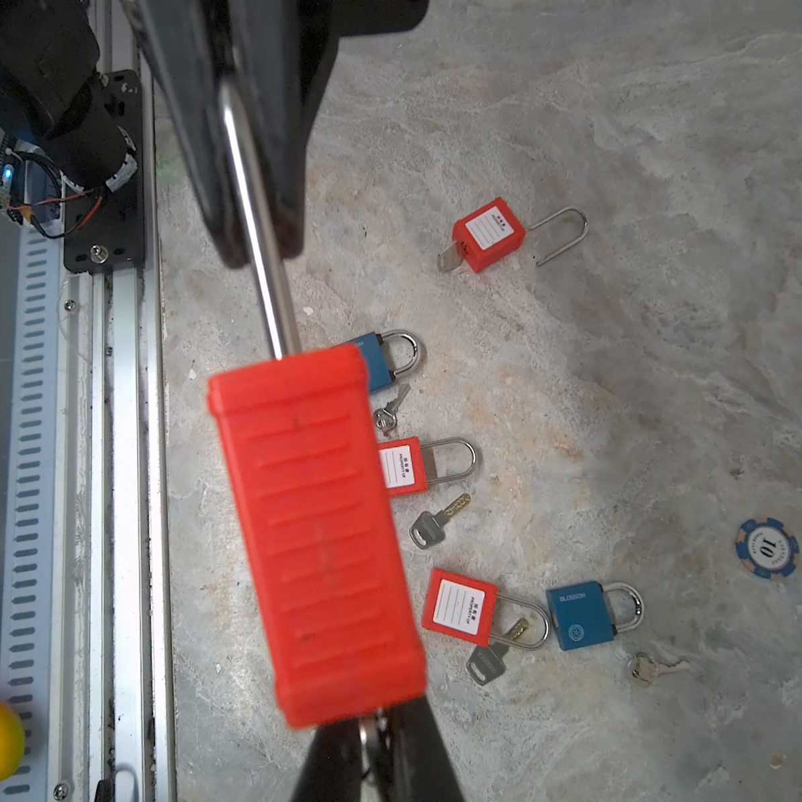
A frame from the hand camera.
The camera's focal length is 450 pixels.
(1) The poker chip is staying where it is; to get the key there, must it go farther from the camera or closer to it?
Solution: farther
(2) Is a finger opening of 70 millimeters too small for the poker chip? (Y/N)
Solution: N
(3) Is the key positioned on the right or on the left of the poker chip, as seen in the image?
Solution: left
